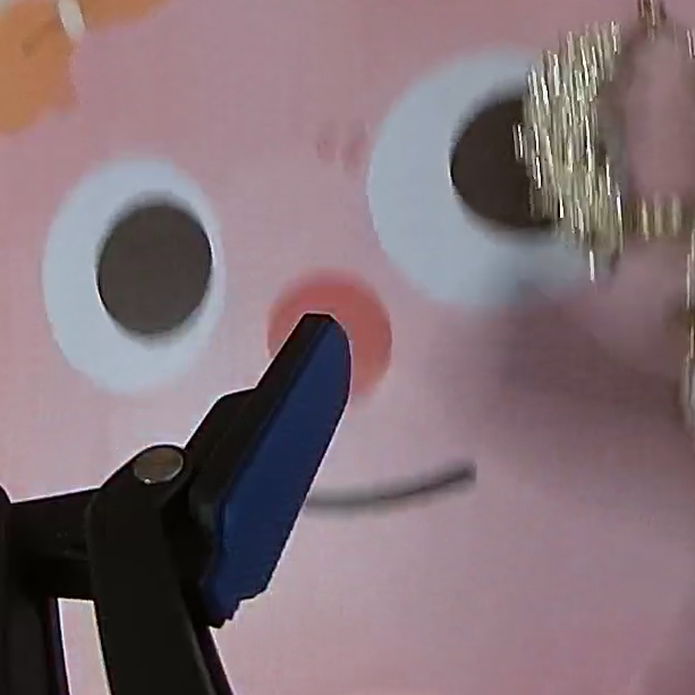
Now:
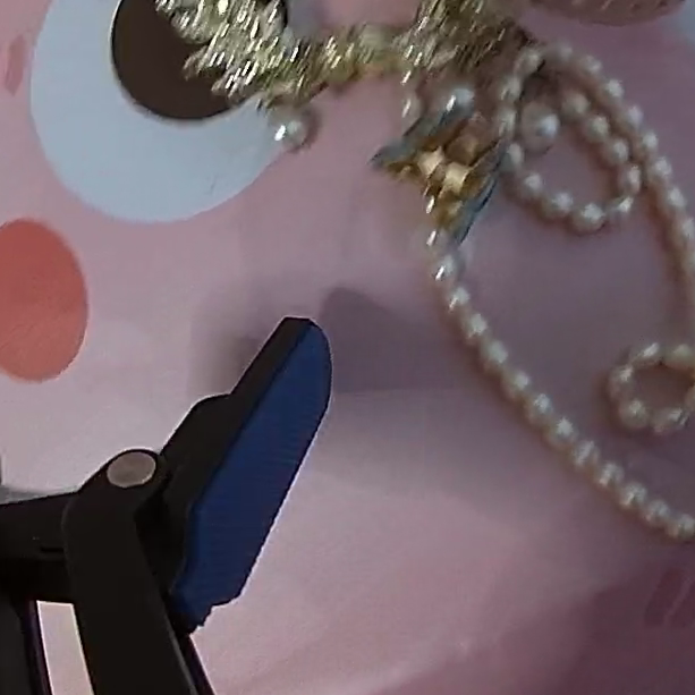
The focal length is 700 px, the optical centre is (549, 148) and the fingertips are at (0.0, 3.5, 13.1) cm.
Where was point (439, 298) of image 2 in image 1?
[681, 417]
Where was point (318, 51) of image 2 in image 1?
[634, 210]
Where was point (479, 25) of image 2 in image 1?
out of view
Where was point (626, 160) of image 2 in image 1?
out of view
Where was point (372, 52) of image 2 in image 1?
[677, 221]
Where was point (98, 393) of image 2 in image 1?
[376, 429]
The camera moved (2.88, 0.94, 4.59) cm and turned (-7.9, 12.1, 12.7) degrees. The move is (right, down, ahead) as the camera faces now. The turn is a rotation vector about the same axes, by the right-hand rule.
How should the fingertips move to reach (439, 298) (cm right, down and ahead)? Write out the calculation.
Same point in image 1: (681, 417)
Lens distortion: too large to triangulate
Depth ≈ 13.0 cm
Right of the camera = (x - centre x) * depth / focal length = (439 - 549) * 13.0 / 700 = -2.0 cm
Down from the camera = (y - centre y) * depth / focal length = (298 - 148) * 13.0 / 700 = 2.8 cm
Offset = (right, down, depth) - fingertips = (-2.0, 2.8, 13.0) - (0.0, 3.5, 13.1) = (-2.0, -0.7, -0.1) cm
Would closing now pinch that exact spot? maybe
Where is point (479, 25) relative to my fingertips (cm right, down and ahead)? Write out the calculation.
Same point in image 1: out of view, so can't triangulate
Depth ≈ 13.3 cm
Right of the camera = (x - centre x) * depth / focal length = (479 - 549) * 13.3 / 700 = -1.3 cm
Down from the camera = (y - centre y) * depth / focal length = (25 - 148) * 13.3 / 700 = -2.3 cm
Offset = (right, down, depth) - fingertips = (-1.3, -2.3, 13.3) - (0.0, 3.5, 13.1) = (-1.3, -5.8, 0.2) cm
Would closing now pinch that exact spot? no
